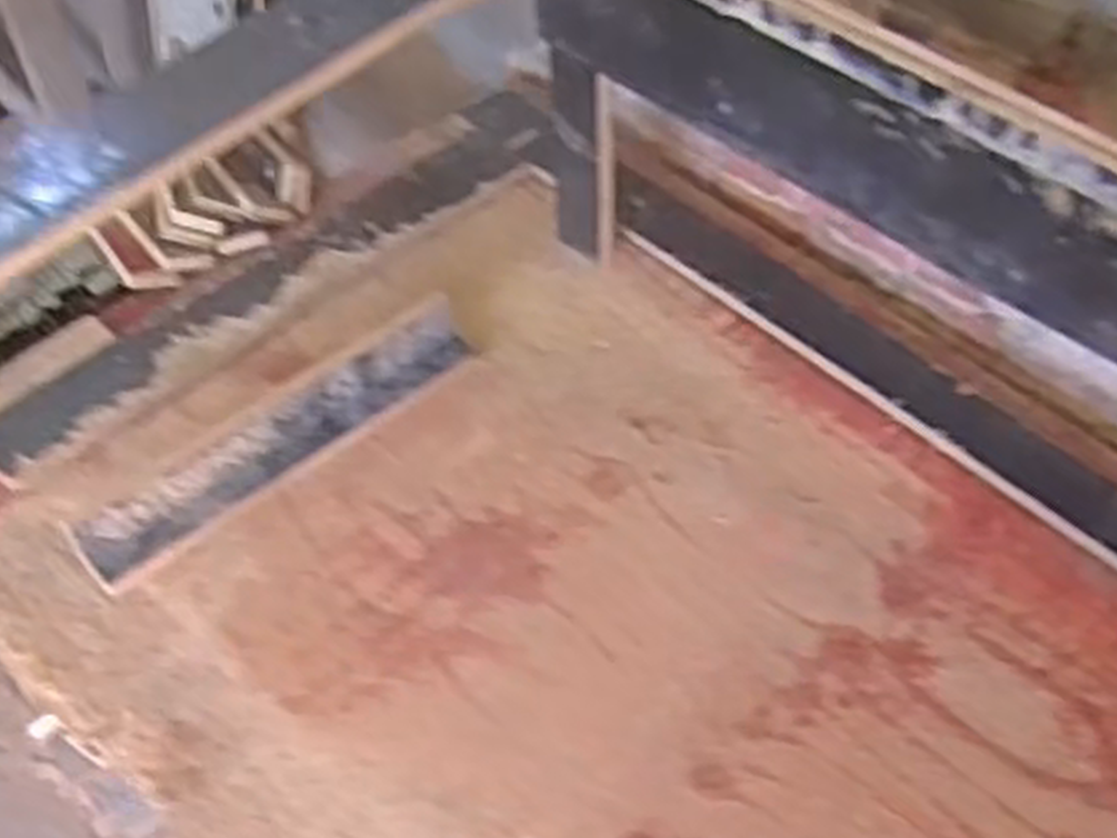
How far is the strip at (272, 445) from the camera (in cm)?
109.9
